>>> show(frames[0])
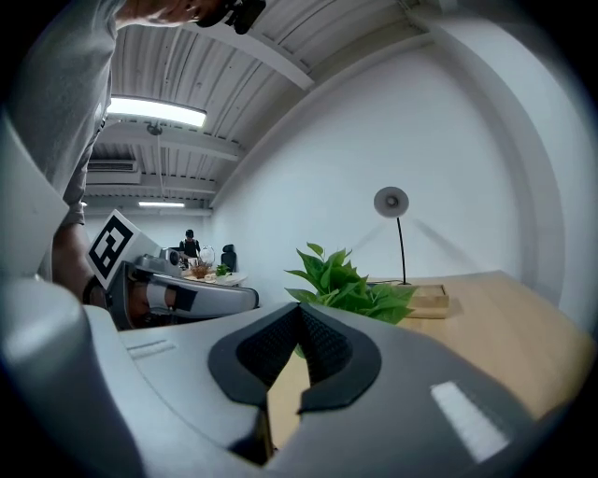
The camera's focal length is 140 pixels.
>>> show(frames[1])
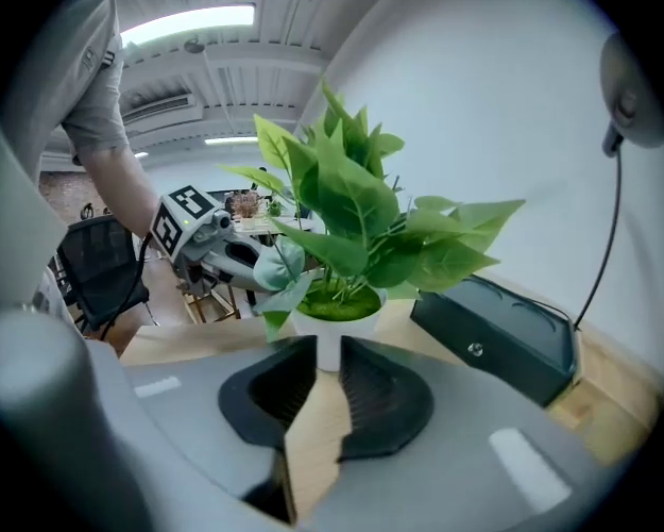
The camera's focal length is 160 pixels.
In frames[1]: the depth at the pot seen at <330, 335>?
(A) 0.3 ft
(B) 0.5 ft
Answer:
(B) 0.5 ft
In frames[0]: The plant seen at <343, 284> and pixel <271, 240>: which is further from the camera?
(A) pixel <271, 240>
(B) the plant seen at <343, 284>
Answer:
(A) pixel <271, 240>
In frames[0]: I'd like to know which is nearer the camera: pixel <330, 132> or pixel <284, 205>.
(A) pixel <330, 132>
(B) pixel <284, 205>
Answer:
(A) pixel <330, 132>
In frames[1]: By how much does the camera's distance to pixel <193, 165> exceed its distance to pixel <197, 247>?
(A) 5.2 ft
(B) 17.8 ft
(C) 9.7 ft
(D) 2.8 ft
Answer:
(C) 9.7 ft
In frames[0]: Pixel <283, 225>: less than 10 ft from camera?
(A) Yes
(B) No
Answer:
(A) Yes
